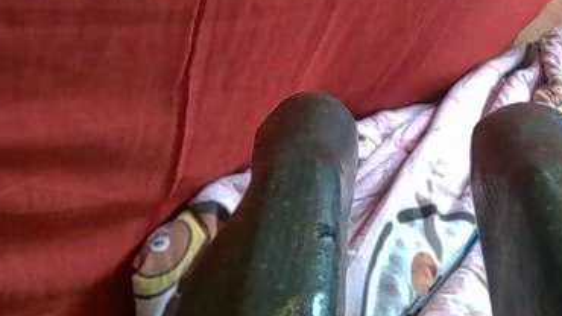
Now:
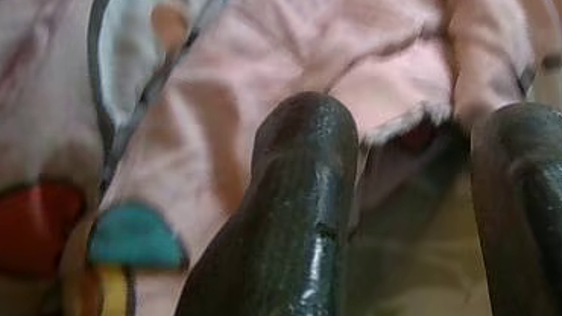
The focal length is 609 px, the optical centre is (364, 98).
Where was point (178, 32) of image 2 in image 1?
[428, 280]
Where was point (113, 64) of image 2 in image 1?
[376, 299]
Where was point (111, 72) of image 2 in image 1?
[374, 305]
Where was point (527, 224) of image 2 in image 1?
on the gripper
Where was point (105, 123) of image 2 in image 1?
out of view
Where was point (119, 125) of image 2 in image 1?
out of view
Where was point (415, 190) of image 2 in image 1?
out of view
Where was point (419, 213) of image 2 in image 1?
out of view
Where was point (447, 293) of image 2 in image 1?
out of view
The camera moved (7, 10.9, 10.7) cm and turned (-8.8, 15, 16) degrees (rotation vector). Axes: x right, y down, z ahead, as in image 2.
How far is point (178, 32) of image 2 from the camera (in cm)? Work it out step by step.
In image 1: (428, 280)
Lens distortion: small
With the camera's turn undone = (428, 280) rotated by (8.8, -15, -16) degrees = (303, 180)
Disparity in y = 180 - 32 = 148 px
Pixels from centre = 180 - 98 = 82 px
Depth = (focal length × move down - pixels from centre × move ahead) / disparity = (609 × 10.9 - 82 × 10.7) / 148 = (6638.1 - 877.4) / 148 = 5760.7 / 148 = 38.9 cm
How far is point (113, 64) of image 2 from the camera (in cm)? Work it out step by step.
In image 1: (376, 299)
Lens distortion: small
With the camera's turn undone = (376, 299) rotated by (8.8, -15, -16) degrees = (260, 214)
Disparity in y = 214 - 64 = 150 px
Pixels from centre = 214 - 98 = 116 px
Depth = (focal length × move down - pixels from centre × move ahead) / disparity = (609 × 10.9 - 116 × 10.7) / 150 = (6638.1 - 1241.2) / 150 = 5396.9 / 150 = 36.0 cm
